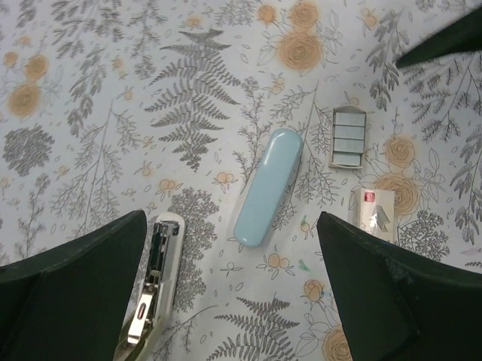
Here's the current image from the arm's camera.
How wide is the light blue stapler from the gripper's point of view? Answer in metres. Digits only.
0.027
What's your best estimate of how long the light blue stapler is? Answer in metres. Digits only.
0.102
